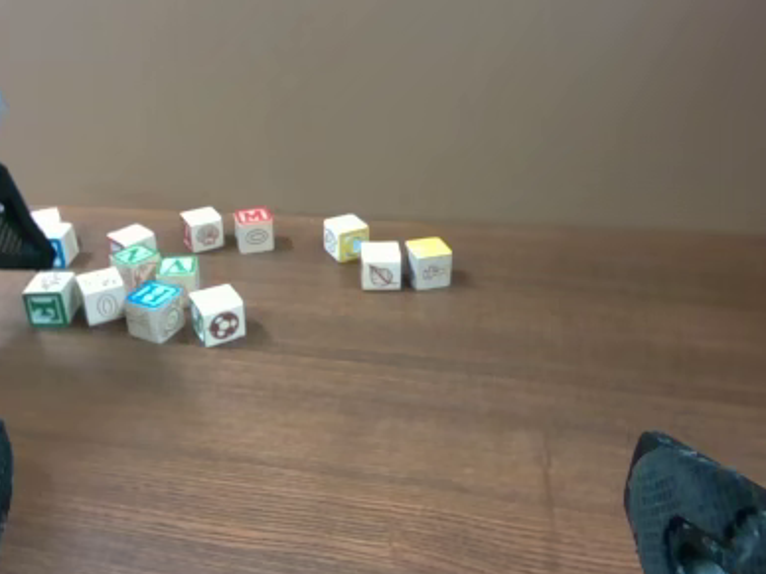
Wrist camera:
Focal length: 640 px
For this image, determine the depth of the cubes at (x=158, y=300). A rough figure will do. Reply in plain English. Close to 45 centimeters.
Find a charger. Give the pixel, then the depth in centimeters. I can't see the charger here.
